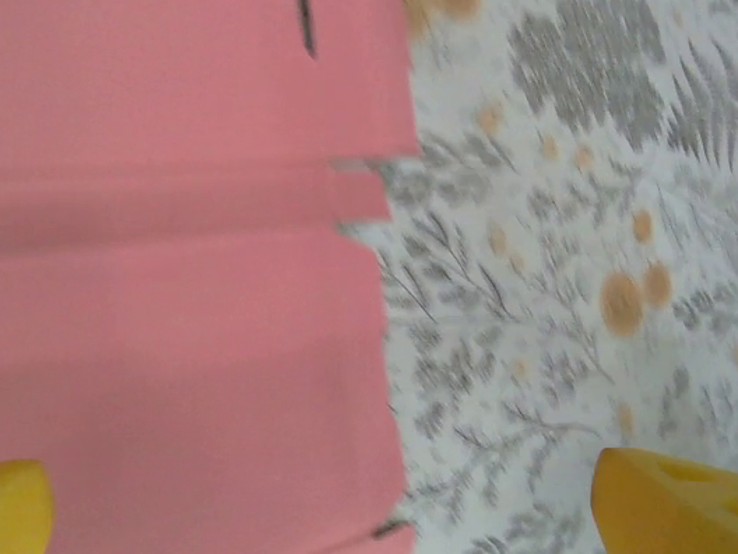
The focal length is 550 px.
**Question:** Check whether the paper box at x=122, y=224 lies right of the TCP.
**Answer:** No.

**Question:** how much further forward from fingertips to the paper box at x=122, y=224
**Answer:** 11.3 cm.

